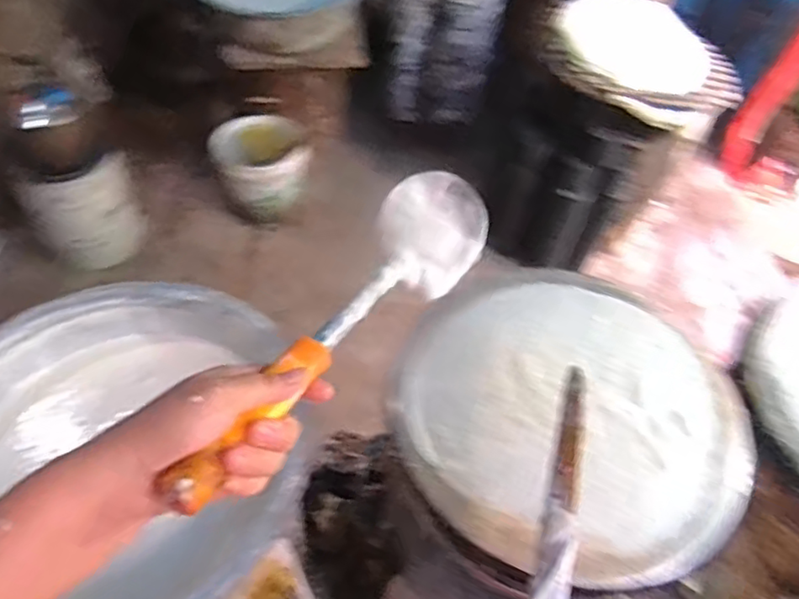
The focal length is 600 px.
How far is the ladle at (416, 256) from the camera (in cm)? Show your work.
Endpoints: (463, 179), (191, 513)
True span ≈ 32.5 cm
Span in pixels = sqrt((463 - 191)^2 + (513 - 179)^2) = 431 px
Depth = focal length * true span / span in pixels = 600 * 32.5 / 431 = 45.2 cm
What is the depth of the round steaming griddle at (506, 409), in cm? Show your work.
Endpoints: (386, 423), (751, 423)
True span ≈ 39.4 cm
Span in pixels = 751 - 386 = 365 px
Depth = focal length * true span / span in pixels = 600 * 39.4 / 365 = 64.8 cm
